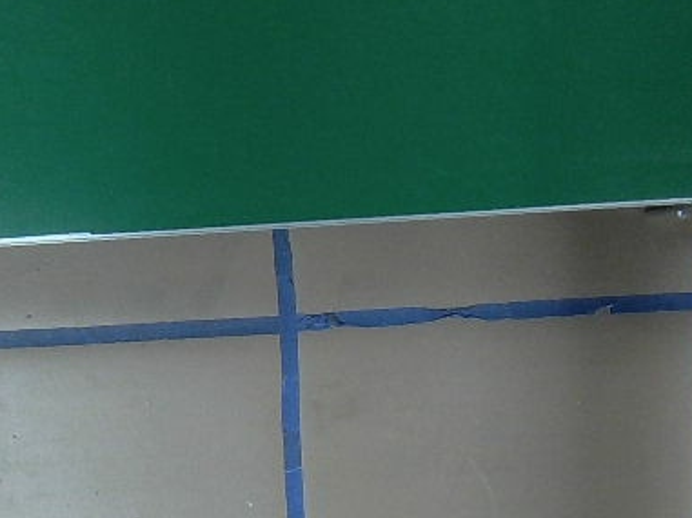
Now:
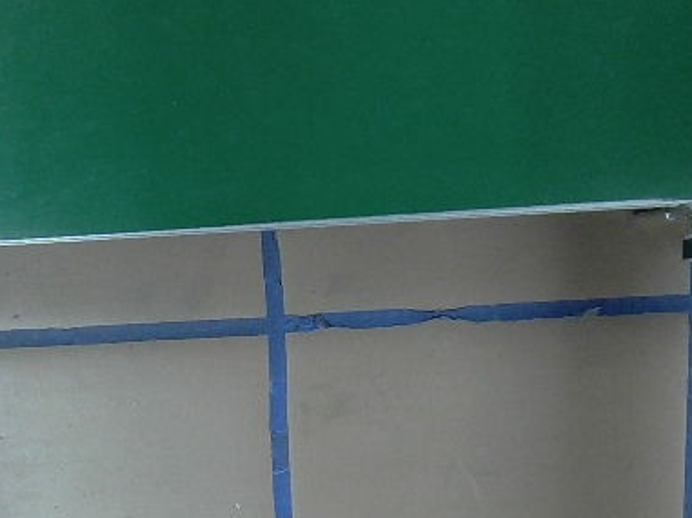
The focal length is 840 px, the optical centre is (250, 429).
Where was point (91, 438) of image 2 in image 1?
[104, 437]
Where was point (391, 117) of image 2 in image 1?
[403, 115]
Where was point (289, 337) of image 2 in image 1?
[301, 335]
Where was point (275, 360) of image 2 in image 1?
[287, 359]
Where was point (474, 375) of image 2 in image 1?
[486, 373]
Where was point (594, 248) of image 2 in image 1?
[606, 246]
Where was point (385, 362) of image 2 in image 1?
[397, 361]
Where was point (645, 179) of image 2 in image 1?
[658, 176]
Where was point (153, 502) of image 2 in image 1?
[165, 501]
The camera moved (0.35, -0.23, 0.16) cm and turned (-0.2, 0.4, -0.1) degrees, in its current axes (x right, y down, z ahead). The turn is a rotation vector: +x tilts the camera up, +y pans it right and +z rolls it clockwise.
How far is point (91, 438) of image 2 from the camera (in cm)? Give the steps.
In image 1: (104, 437)
Lens distortion: small
Corrected for the turn = (104, 437) rotated by (0.2, -0.4, 0.1) degrees = (98, 434)
Disparity in x = 98 − 91 = 7 px, too small to triangulate
Estimated depth ≈ 50.6 cm
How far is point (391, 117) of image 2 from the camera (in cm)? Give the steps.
In image 1: (403, 115)
Lens distortion: small
Corrected for the turn = (403, 115) rotated by (0.2, -0.4, 0.1) degrees = (398, 112)
Disparity in x = 398 − 391 = 7 px, too small to triangulate
Estimated depth ≈ 39.6 cm
